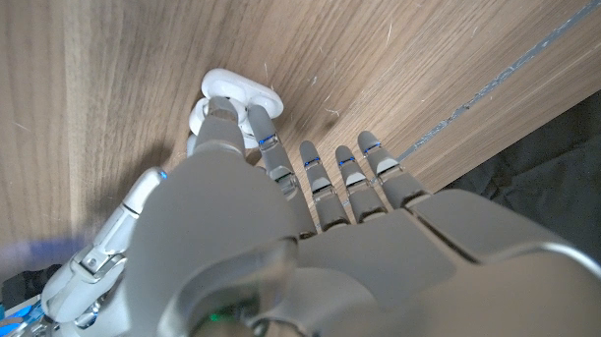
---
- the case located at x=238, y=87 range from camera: 14cm
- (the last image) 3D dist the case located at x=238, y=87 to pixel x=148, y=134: 8cm
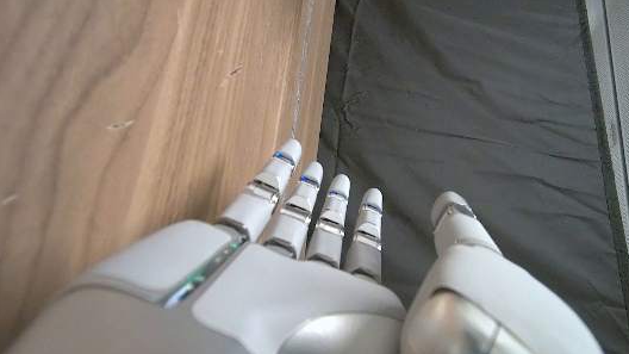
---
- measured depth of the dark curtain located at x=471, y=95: 75cm
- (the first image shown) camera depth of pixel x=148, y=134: 17cm
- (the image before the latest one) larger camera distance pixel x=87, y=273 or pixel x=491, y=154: pixel x=491, y=154
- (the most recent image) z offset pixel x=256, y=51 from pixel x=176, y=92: 10cm
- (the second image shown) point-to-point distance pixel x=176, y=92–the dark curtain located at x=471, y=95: 82cm
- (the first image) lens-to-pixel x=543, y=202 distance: 42cm
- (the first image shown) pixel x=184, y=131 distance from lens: 17cm
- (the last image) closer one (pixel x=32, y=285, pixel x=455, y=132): pixel x=32, y=285
